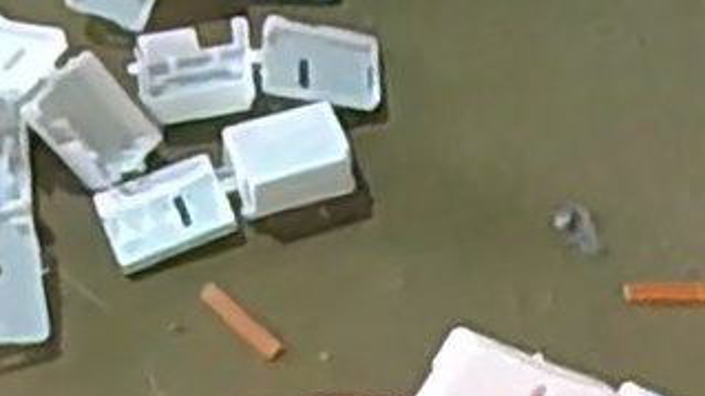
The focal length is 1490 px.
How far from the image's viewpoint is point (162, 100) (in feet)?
1.116

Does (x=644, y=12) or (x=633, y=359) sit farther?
(x=644, y=12)

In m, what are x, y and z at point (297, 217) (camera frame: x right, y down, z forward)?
(-0.012, 0.004, 0.326)

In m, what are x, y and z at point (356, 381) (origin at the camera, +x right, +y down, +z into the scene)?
(0.001, 0.038, 0.310)

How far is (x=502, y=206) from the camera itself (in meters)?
0.330

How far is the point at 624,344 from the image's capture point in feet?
1.024

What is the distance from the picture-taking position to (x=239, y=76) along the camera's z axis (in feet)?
1.122

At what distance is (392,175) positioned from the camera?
0.332 m

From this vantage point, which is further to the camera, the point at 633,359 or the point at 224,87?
the point at 224,87

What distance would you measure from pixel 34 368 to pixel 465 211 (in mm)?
98

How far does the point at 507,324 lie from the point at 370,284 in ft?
0.100

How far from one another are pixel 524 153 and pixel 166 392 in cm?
9.7

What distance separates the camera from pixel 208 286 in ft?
1.048

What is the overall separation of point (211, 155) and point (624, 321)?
0.096 m

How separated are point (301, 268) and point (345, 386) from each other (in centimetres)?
2.8

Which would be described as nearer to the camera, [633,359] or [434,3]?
[633,359]

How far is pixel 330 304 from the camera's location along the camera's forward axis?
12.48 inches

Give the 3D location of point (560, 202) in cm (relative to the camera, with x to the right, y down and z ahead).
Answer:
(4.6, 0.1, 33.2)

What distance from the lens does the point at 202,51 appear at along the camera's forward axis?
342 millimetres

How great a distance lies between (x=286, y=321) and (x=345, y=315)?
0.013 meters

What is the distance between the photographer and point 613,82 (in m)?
0.347
